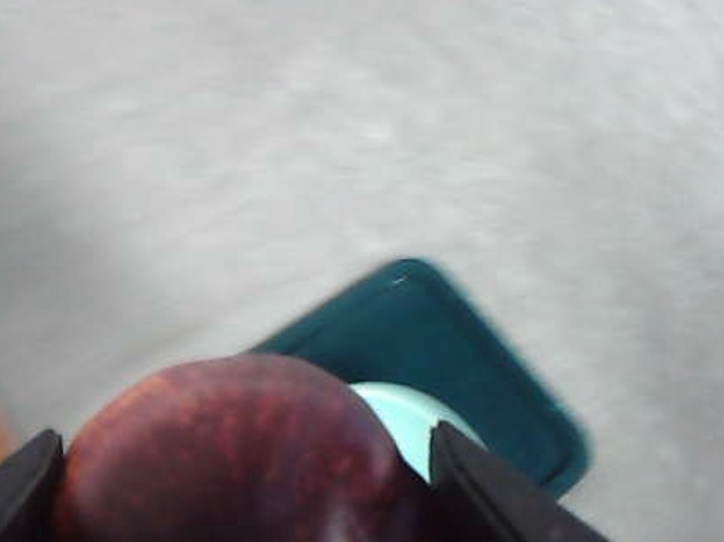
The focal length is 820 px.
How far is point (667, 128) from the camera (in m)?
0.602
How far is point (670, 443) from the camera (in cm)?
48.7
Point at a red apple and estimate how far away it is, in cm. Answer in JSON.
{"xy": [244, 526], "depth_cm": 9.0}
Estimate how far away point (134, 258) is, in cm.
50.0
